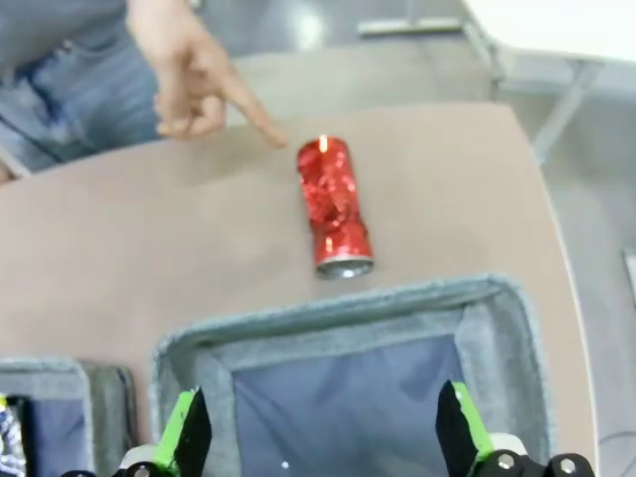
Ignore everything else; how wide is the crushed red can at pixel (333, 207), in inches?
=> 1.9 in
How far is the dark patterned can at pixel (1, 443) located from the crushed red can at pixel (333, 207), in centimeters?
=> 39.1 cm
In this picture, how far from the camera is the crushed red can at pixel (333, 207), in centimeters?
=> 36.1 cm
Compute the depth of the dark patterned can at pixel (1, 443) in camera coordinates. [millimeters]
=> 326 mm
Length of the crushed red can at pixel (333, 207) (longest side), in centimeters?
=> 13.4 cm
